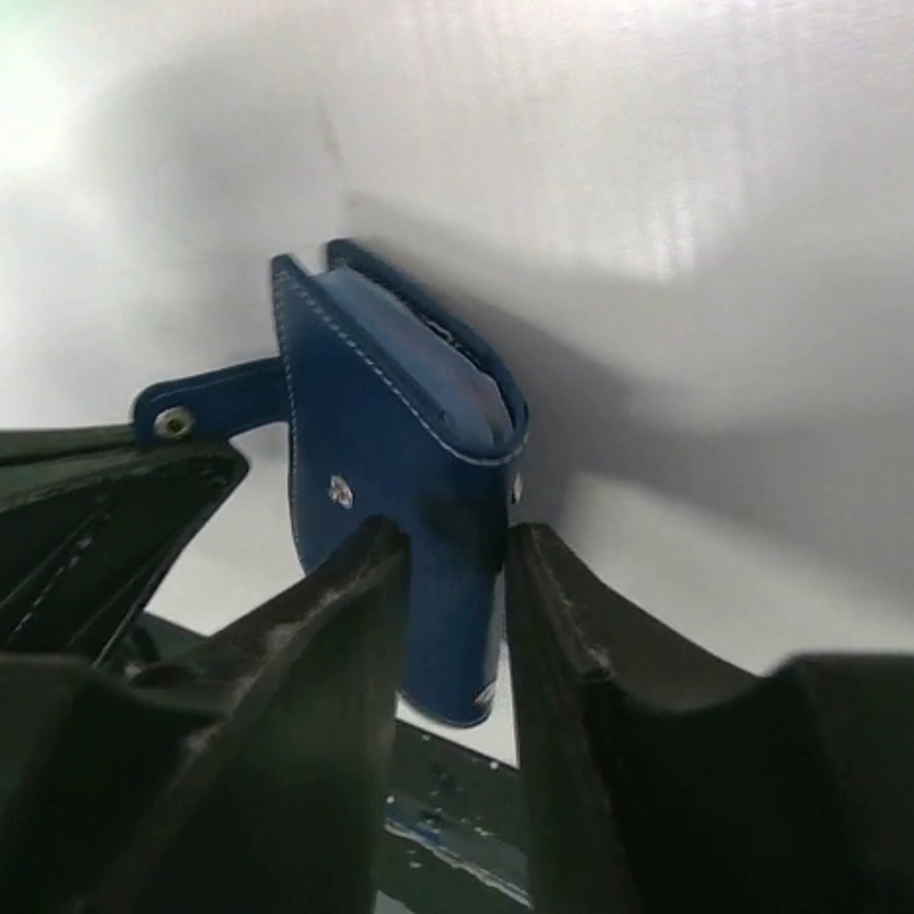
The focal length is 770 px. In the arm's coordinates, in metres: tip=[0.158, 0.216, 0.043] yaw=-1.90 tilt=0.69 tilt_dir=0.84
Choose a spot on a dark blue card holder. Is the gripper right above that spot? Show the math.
Dark blue card holder: pixel (408, 420)
Where the gripper would land: (457, 535)
Error right in the picture ≈ -0.009 m
Error up in the picture ≈ 0.026 m
Picture right, in the arm's axes = (cos(yaw), sin(yaw)) = (cos(-1.90), sin(-1.90)) = (-0.323, -0.946)
Picture up, in the arm's axes = (-sin(yaw), cos(yaw)) = (0.946, -0.323)
Move = error right * picture right + error up * picture up = -0.009 * (-0.323, -0.946) + 0.026 * (0.946, -0.323) = (0.028, 0.000) m
Target = tip + move = (0.158, 0.216) + (0.028, 0.000) = (0.186, 0.216) m
Length of the move = sqrt(0.028^2 + 0.000^2) = 0.028 m
Lined up (within 0.02 m)? 0.028 >= 0.02, so no
